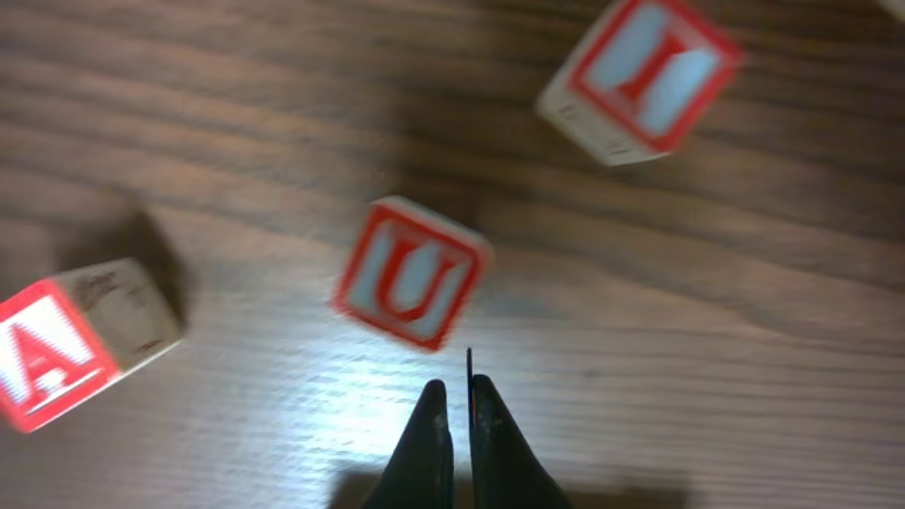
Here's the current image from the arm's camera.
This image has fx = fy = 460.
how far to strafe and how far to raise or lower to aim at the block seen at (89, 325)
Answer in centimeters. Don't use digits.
Left by nine centimetres / up by one centimetre
